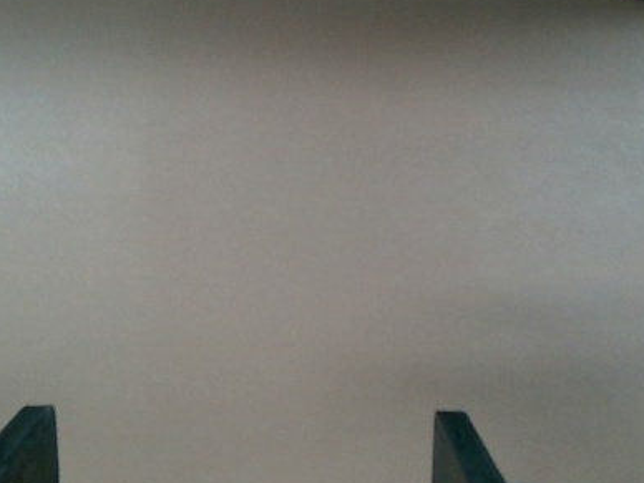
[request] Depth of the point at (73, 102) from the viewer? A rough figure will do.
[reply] 53 centimetres
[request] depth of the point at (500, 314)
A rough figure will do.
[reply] 57 centimetres
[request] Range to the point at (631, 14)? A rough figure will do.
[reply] 57 centimetres
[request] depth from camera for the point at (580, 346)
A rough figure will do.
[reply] 58 centimetres
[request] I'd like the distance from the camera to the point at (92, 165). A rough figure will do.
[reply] 53 centimetres
